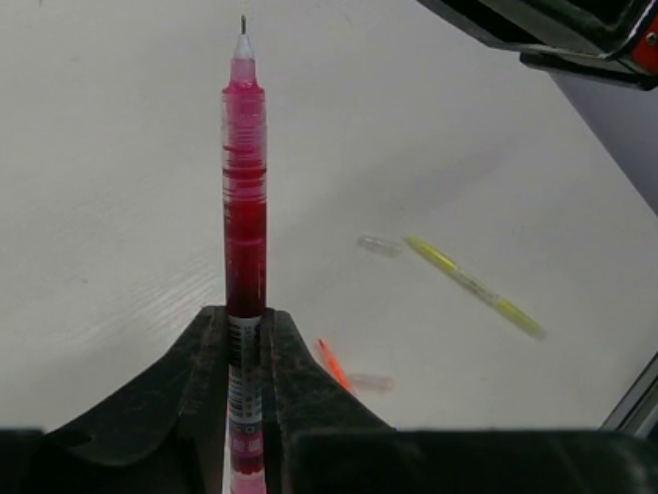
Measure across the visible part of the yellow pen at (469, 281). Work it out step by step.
Real span ~ 14.3 cm
Opposite edges: (408, 237), (543, 335)
Span in pixels = sqrt((543 - 408)**2 + (335 - 237)**2) = 167 px
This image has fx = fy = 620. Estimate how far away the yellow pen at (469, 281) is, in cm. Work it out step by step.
Depth = focal length * real span / span in pixels = 620 * 14.3 / 167 = 53.1 cm
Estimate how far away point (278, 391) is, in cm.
9.3
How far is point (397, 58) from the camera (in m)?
0.560
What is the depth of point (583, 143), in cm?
62.9
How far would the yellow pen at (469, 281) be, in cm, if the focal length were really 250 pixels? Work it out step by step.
Depth = focal length * real span / span in pixels = 250 * 14.3 / 167 = 21.4 cm
